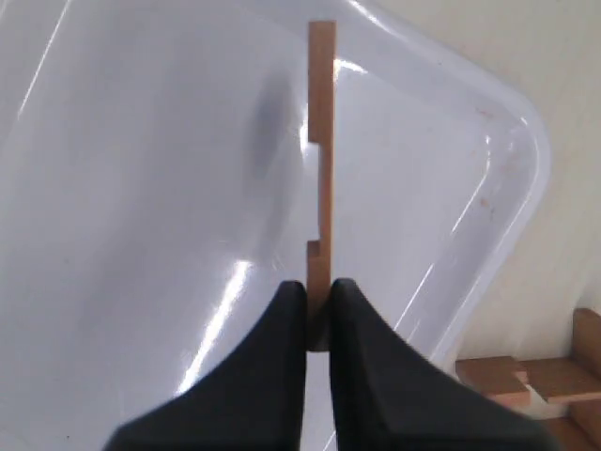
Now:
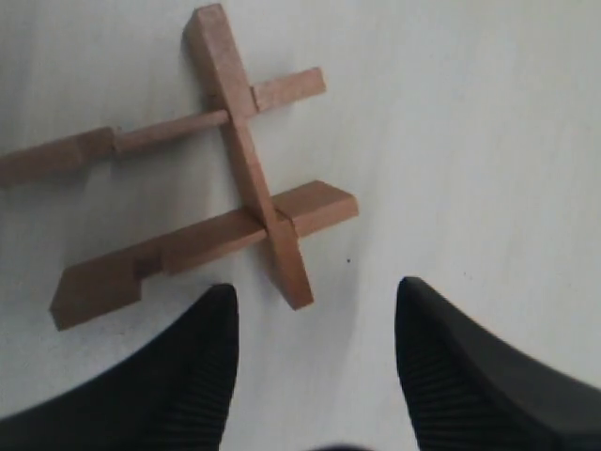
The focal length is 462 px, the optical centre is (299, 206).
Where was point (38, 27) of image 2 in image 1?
[490, 297]
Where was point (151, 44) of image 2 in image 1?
[546, 314]
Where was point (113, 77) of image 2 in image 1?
[518, 329]
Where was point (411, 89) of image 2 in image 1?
out of view
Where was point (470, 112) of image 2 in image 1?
out of view
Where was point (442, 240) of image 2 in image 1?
out of view
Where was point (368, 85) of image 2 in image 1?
out of view
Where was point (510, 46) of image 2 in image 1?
out of view
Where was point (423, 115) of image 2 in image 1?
out of view
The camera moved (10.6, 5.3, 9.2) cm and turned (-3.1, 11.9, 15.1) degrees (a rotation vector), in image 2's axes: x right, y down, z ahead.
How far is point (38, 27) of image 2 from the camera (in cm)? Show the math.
Match in image 1: (490, 297)
Lens distortion: small
Corrected for the turn = (490, 297) rotated by (3.1, -11.9, -15.1) degrees = (398, 230)
Disparity in x = 398 - 38 = 360 px
Pixels from centre = 398 - 299 = 99 px
Depth = (focal length · move right - pixels from centre · move ahead) / disparity = (462 · 10.6 - 99 · 9.2) / 360 = (4897.2 - 910.8) / 360 = 3986.4 / 360 = 11.1 cm
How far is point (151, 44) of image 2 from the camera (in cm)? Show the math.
Match in image 1: (546, 314)
Lens distortion: small
Corrected for the turn = (546, 314) rotated by (3.1, -11.9, -15.1) degrees = (447, 230)
Disparity in x = 447 - 151 = 296 px
Pixels from centre = 447 - 299 = 148 px
Depth = (focal length · move right - pixels from centre · move ahead) / disparity = (462 · 10.6 - 148 · 9.2) / 296 = (4897.2 - 1361.6) / 296 = 3535.6 / 296 = 11.9 cm
